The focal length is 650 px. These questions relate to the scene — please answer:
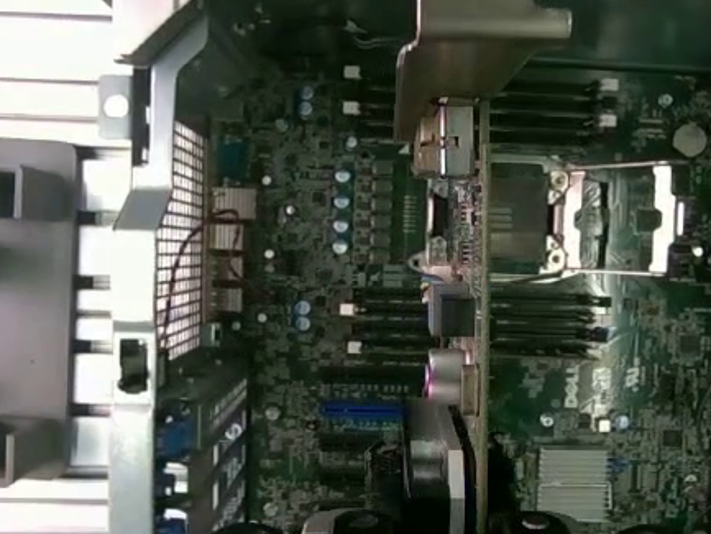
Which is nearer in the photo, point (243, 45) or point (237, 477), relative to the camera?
point (243, 45)

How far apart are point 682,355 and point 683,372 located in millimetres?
10

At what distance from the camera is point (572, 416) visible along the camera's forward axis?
1.244 feet

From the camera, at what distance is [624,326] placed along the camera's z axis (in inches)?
14.81

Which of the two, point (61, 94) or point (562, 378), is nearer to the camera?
point (562, 378)

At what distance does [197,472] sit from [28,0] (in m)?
0.31

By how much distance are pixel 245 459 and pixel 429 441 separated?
0.903 feet

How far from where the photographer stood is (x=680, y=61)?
0.35 m

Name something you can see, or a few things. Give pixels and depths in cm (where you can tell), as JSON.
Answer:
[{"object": "gpu", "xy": [452, 184]}, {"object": "CPU socket", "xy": [606, 216], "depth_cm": 37.4}, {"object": "motherboard", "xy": [327, 324], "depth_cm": 38.5}]

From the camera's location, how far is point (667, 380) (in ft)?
1.23

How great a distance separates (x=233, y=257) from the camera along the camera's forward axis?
0.37 m

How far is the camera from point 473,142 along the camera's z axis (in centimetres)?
13.2

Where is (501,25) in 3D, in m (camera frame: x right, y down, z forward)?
(0.024, -0.040, 0.106)

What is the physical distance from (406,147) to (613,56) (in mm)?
127

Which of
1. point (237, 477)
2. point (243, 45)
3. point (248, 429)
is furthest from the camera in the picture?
point (248, 429)

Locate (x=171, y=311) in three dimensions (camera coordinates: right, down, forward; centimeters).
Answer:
(-8.3, 2.0, 30.2)

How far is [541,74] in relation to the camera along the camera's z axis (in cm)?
37.4

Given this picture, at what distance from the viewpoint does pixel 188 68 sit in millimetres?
263
